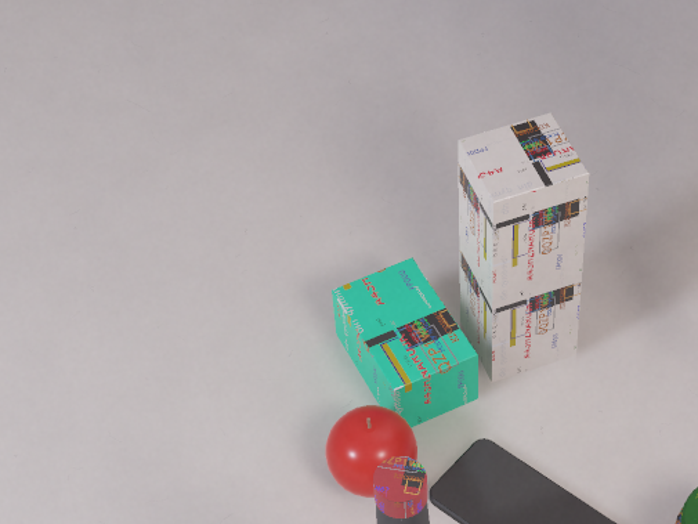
The box at (405, 343) appears at a camera distance of 1.28 m.
The z-distance from the camera to the phone at (531, 519) is 1.24 m.
The range from the camera to the spot at (477, 64) is 1.57 m.
Measured from the camera, the spot at (550, 205) is 1.19 m away.
